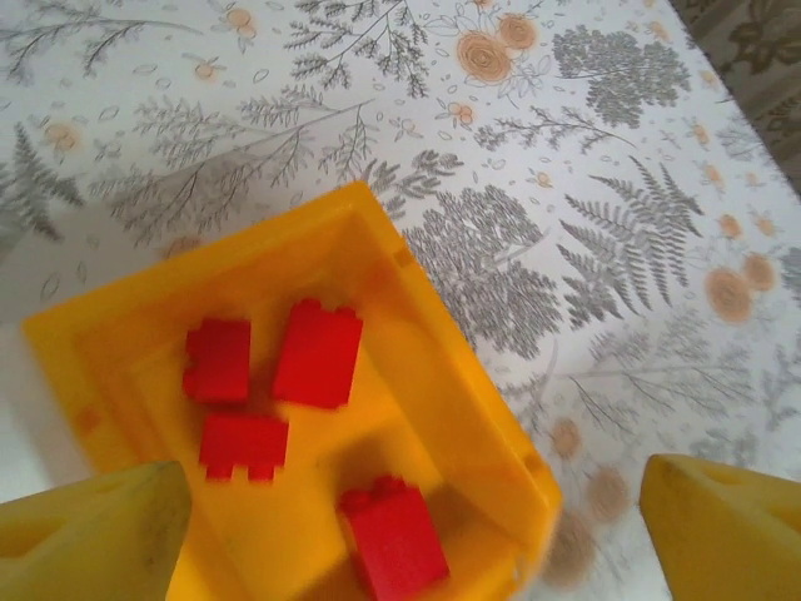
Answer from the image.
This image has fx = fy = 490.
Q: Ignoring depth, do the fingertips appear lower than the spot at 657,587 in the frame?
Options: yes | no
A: no
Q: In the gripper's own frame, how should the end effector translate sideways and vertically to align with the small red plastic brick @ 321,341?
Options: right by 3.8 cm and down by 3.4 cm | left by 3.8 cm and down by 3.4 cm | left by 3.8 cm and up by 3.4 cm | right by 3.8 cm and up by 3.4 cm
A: left by 3.8 cm and down by 3.4 cm
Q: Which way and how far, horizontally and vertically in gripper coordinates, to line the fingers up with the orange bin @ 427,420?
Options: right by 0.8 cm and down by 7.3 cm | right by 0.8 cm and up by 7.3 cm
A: right by 0.8 cm and down by 7.3 cm
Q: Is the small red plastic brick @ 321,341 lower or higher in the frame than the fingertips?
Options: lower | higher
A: higher
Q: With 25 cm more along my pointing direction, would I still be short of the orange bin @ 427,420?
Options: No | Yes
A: No
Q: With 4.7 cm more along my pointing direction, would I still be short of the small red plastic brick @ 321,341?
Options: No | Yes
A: Yes
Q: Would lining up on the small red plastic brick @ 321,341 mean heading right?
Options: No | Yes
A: No
